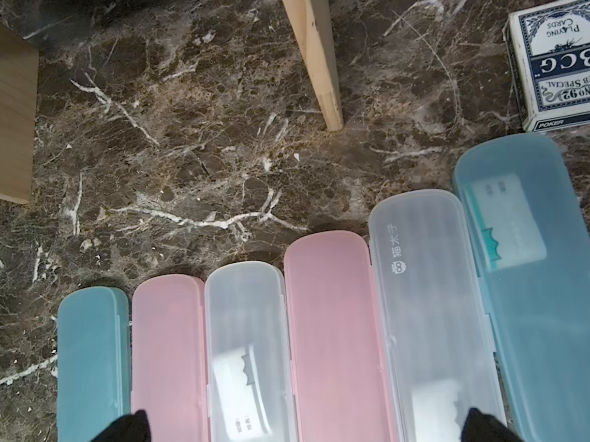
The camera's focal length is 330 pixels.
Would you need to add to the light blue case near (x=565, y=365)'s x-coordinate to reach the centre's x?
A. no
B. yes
A. no
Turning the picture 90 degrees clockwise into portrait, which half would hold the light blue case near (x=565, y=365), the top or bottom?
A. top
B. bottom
B. bottom
